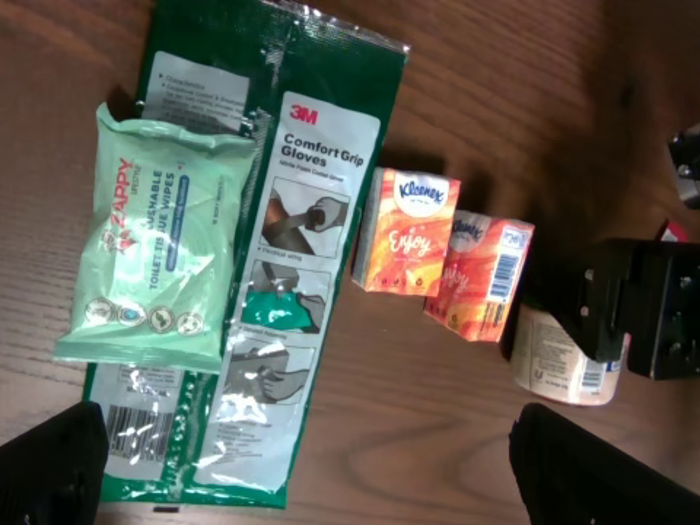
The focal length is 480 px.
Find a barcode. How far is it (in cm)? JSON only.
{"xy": [137, 428], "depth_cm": 27.4}
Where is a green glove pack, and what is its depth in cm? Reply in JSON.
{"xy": [264, 72], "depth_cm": 25.4}
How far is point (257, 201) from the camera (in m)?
0.26
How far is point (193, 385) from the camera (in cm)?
27.6
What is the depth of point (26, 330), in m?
0.26
